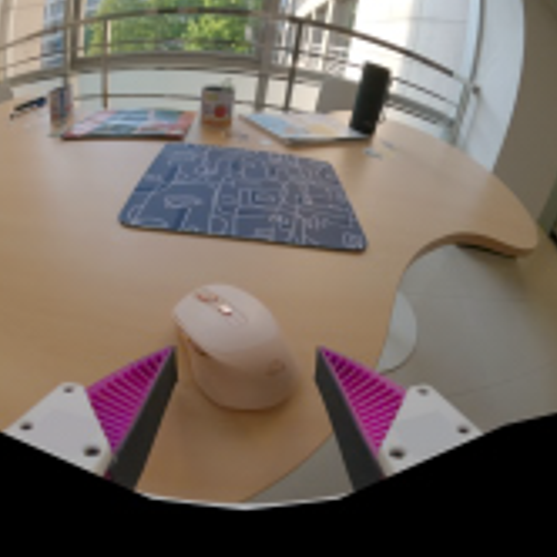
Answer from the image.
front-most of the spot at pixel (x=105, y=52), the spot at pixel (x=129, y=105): The spot at pixel (x=105, y=52).
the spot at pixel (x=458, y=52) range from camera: 1.5 m.
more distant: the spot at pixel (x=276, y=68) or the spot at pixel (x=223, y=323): The spot at pixel (x=276, y=68).
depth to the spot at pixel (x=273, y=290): 0.3 m.
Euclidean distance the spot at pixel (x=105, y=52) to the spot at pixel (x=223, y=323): 2.2 m.
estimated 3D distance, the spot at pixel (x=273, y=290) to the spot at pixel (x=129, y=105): 2.1 m.
